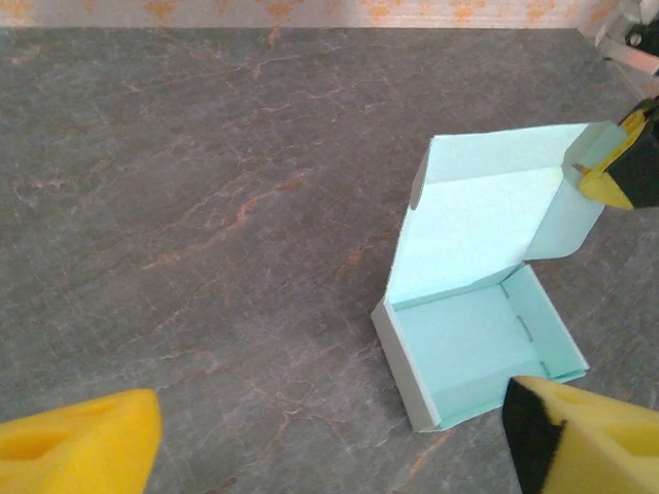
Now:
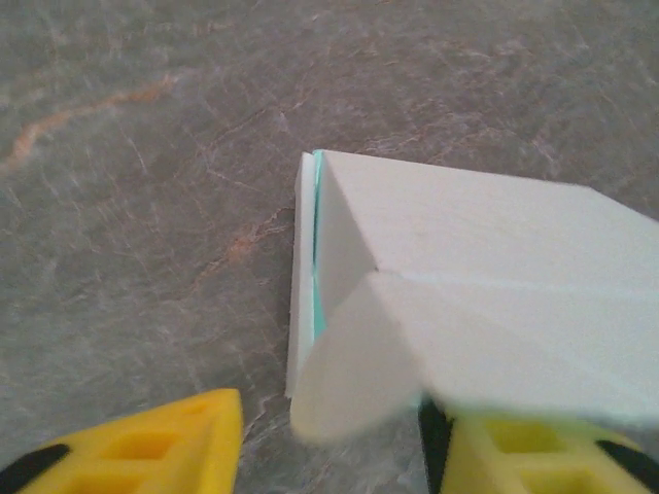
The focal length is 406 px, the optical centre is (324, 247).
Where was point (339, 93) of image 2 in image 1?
[385, 173]
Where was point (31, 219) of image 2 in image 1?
[253, 250]
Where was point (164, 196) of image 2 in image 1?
[311, 234]
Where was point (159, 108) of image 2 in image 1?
[298, 190]
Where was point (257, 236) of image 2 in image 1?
[360, 251]
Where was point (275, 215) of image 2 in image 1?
[366, 240]
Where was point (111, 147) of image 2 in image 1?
[280, 212]
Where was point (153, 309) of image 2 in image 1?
[319, 289]
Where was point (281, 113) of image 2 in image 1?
[358, 187]
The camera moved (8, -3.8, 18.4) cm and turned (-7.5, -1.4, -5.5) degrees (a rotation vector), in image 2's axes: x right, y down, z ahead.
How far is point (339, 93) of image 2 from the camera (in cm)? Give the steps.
Match in image 1: (385, 173)
Lens distortion: small
Without the rotation = (385, 173) rotated by (7.5, 1.4, 5.5) degrees = (407, 123)
Shift in x = 407 - 339 = 68 px
Pixels from centre = 407 - 324 = 83 px
Depth = (focal length * move right - pixels from centre * move ahead) / shift = (406 * 8 - 83 * 18.4) / 68 = (3248 - 1527.2) / 68 = 1720.8 / 68 = 25.3 cm
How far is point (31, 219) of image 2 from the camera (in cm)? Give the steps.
Match in image 1: (253, 250)
Lens distortion: small
Without the rotation = (253, 250) rotated by (7.5, 1.4, 5.5) degrees = (265, 190)
Shift in x = 265 - 31 = 234 px
Pixels from centre = 265 - 324 = -59 px
Depth = (focal length * move right - pixels from centre * move ahead) / shift = (406 * 8 - (-59) * 18.4) / 234 = (3248 - (-1085.6)) / 234 = 4333.6 / 234 = 18.5 cm
